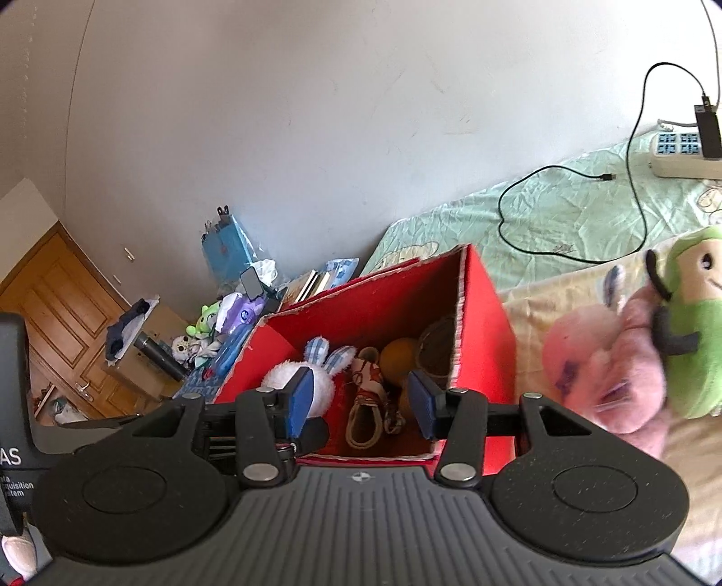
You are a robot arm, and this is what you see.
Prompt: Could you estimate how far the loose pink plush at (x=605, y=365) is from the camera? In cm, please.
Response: 16.7 cm

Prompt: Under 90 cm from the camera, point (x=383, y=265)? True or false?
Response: true

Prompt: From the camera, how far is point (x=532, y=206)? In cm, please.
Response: 48.7 cm

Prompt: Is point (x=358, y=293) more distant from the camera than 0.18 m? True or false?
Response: true

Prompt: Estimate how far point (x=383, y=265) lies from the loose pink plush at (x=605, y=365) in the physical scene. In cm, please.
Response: 50.3 cm

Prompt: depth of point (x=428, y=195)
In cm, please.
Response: 69.5 cm

